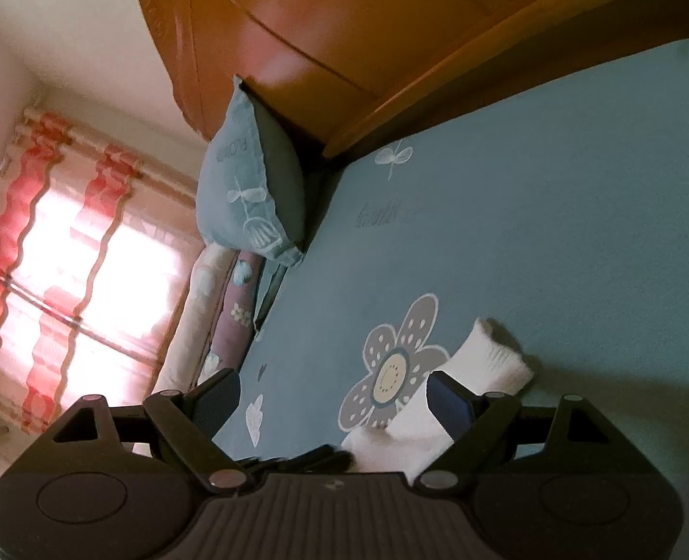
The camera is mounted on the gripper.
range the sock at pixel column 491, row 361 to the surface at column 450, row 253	0.127 m
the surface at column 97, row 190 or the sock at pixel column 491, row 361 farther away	the surface at column 97, row 190
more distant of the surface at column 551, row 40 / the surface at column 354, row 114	the surface at column 354, row 114
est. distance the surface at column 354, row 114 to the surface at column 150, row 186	2.016 m
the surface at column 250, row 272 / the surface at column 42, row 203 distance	2.117 m
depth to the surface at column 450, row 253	0.289 m
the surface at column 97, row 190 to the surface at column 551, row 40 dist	2.521 m
